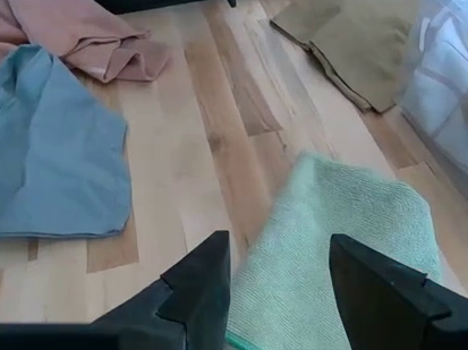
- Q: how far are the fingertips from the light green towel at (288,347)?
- Approximately 161 mm
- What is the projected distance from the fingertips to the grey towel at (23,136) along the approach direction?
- Approximately 264 mm
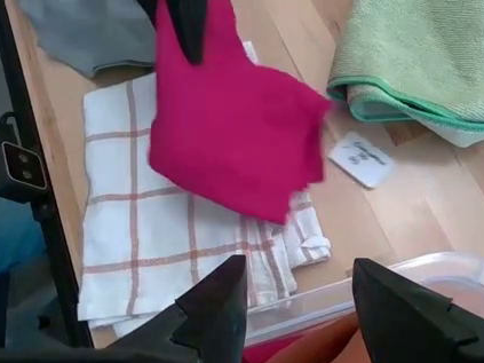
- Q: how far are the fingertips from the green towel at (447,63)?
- Approximately 267 mm
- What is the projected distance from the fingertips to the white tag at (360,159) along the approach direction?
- Approximately 227 mm
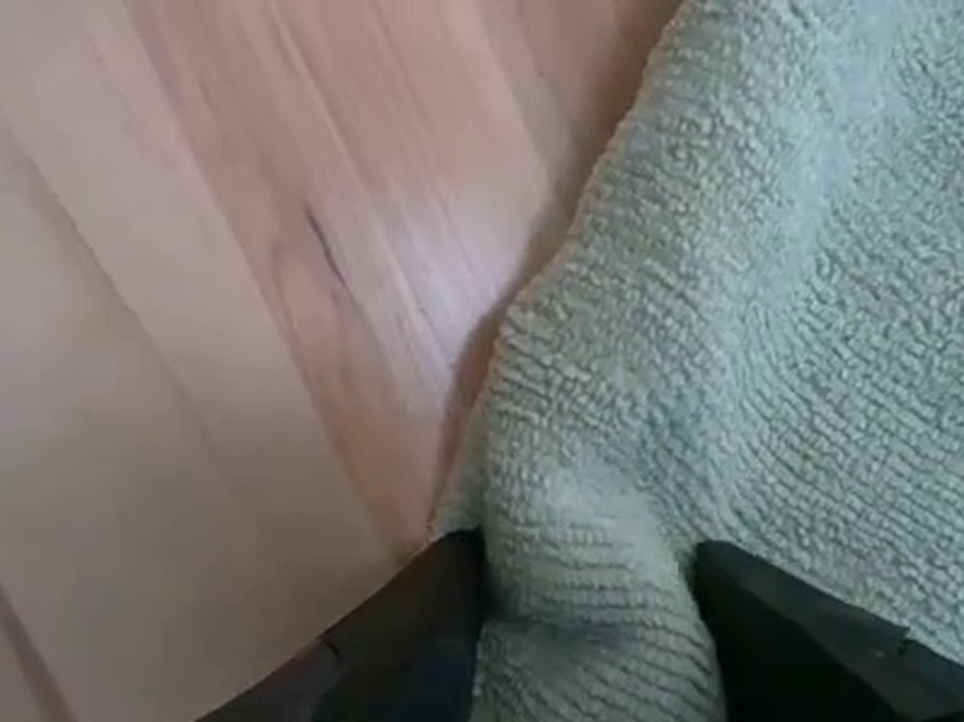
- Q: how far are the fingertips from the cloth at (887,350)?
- Approximately 52 mm
